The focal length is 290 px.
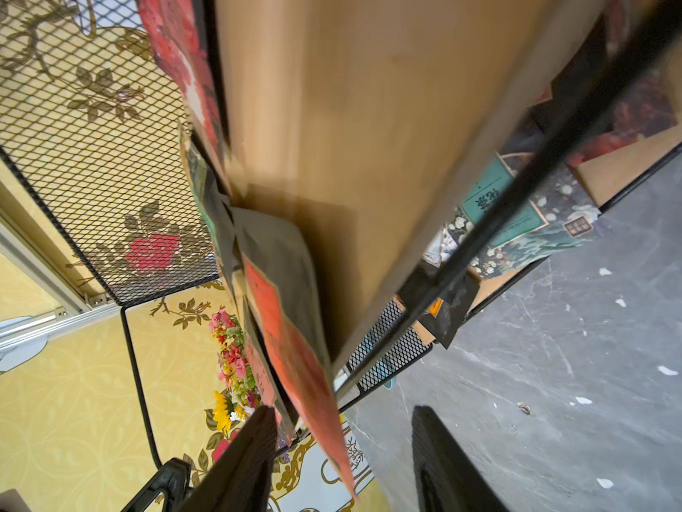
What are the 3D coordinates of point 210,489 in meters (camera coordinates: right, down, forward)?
(-0.029, 0.048, 0.063)

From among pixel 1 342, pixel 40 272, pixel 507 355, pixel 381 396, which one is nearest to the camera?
pixel 507 355

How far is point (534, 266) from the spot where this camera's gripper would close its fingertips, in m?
0.17

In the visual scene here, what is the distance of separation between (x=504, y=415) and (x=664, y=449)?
0.338 feet

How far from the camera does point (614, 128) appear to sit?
0.13m

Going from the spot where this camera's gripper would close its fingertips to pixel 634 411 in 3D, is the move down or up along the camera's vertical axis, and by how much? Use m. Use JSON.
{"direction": "down", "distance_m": 0.036}

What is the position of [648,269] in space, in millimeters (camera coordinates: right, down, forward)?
(157, 6, 149)

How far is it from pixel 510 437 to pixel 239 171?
0.994 ft

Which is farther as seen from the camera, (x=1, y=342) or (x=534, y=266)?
(x=1, y=342)

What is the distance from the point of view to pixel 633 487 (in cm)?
18.7

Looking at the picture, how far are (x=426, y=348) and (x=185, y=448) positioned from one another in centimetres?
57.2

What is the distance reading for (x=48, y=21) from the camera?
1.029ft

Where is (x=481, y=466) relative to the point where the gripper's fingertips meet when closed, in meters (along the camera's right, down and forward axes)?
(0.147, 0.155, 0.207)

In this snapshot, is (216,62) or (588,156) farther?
(588,156)

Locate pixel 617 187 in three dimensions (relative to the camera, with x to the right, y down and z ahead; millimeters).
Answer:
(133, -31, 140)

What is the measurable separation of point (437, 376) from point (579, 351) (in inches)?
5.99

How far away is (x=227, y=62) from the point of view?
0.08 m

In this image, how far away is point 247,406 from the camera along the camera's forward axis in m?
0.47

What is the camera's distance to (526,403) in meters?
0.23

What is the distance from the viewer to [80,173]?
444 mm

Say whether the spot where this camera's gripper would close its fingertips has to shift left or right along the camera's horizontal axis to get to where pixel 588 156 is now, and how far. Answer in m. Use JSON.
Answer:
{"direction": "right", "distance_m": 0.118}

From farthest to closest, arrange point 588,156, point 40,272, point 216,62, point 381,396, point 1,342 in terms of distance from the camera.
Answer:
point 1,342 > point 40,272 > point 381,396 > point 588,156 > point 216,62

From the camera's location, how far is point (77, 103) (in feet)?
1.24

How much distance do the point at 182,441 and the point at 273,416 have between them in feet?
2.16

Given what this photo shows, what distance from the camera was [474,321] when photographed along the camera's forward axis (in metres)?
0.25

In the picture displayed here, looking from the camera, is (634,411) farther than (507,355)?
No

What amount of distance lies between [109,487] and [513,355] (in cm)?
72.4
